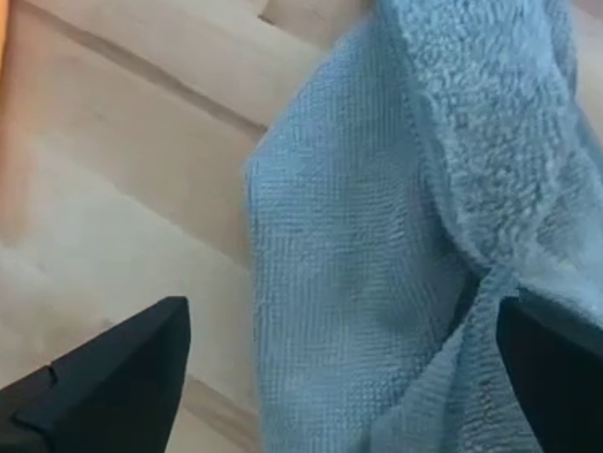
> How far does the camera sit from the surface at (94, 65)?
About 8.7 inches from the camera.
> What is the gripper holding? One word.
nothing
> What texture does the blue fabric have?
ribbed and fuzzy
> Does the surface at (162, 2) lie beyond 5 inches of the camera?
Yes.
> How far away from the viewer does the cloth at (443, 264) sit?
Around 5.9 inches.
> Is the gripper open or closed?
The gripper is open.
